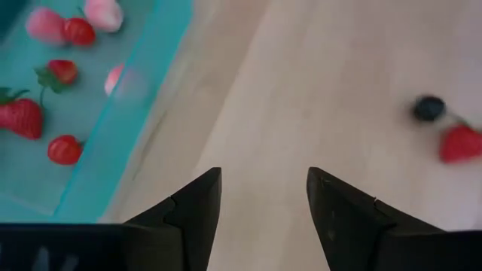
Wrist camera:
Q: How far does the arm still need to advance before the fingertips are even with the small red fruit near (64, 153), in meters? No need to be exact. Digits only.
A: 0.09
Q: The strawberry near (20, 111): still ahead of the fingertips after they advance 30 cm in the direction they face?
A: no
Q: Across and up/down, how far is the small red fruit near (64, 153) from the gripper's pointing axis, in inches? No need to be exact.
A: left: 6, down: 1
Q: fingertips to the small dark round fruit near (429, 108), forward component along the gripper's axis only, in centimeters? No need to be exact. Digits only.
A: 11
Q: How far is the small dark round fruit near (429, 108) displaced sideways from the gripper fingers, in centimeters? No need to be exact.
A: right: 15
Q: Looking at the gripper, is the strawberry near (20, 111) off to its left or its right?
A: left
